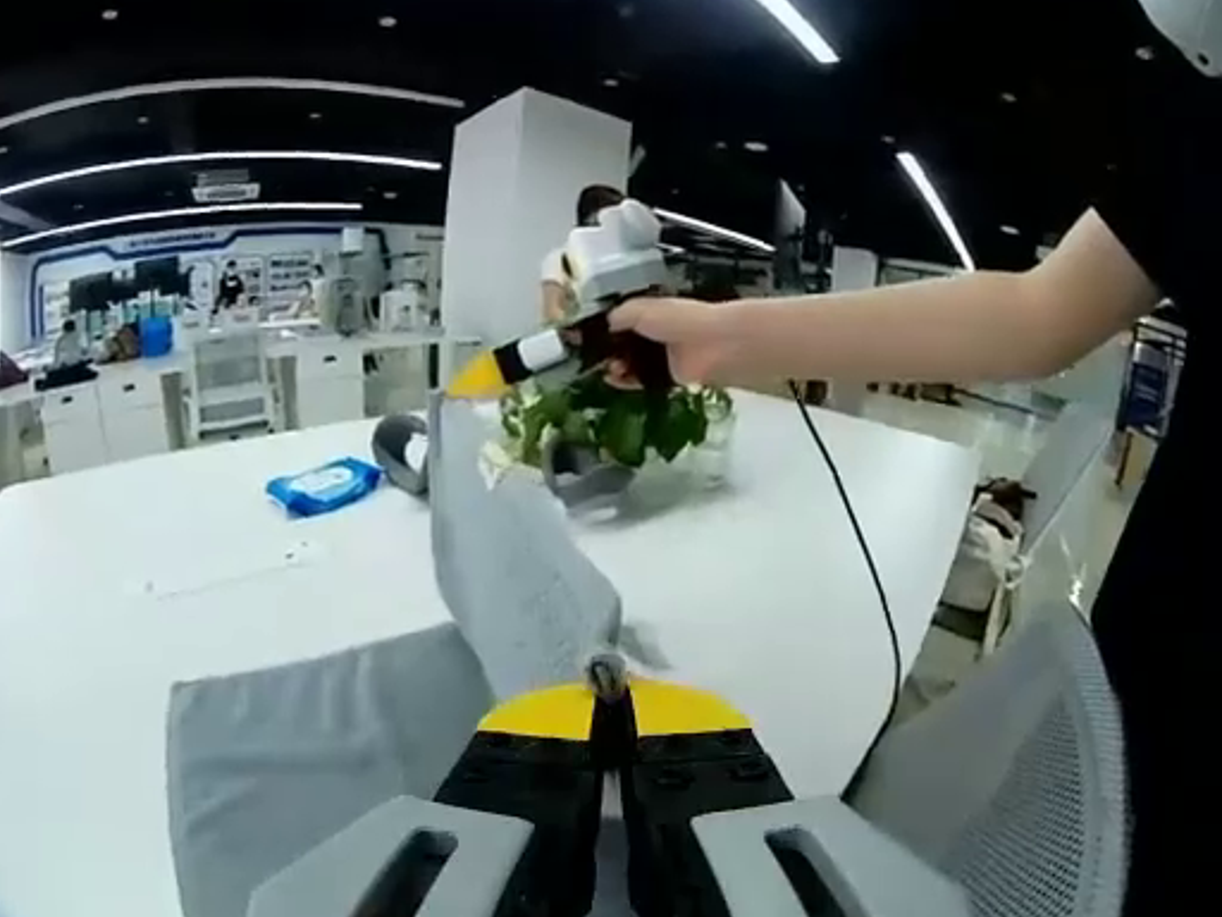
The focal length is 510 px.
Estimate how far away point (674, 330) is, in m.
0.339
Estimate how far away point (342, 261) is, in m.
5.000
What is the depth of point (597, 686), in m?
0.101
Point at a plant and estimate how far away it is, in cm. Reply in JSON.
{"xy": [626, 423], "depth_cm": 74.2}
